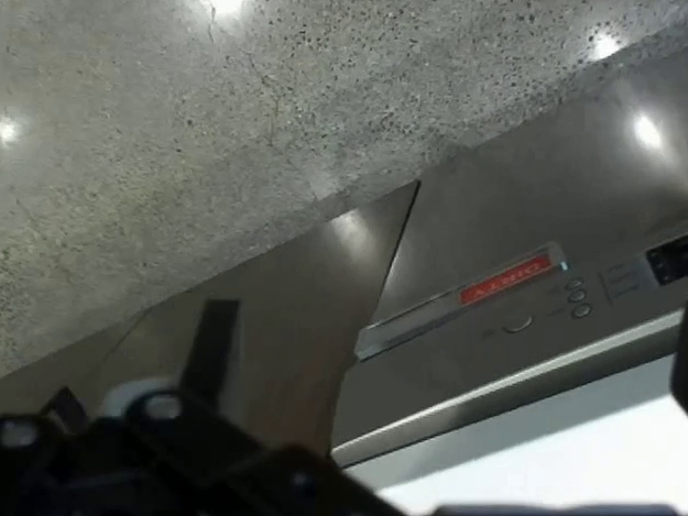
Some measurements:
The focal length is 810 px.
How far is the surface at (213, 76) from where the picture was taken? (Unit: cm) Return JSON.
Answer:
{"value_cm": 129.5}
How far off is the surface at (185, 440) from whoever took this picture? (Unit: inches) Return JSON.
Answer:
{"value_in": 4.2}
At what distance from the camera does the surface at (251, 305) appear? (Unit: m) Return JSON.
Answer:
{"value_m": 1.050}
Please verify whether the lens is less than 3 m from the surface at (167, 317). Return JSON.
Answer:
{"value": true}
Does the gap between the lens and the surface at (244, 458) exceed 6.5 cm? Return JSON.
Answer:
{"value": true}
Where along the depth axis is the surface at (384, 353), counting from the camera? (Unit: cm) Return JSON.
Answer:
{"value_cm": 62.6}
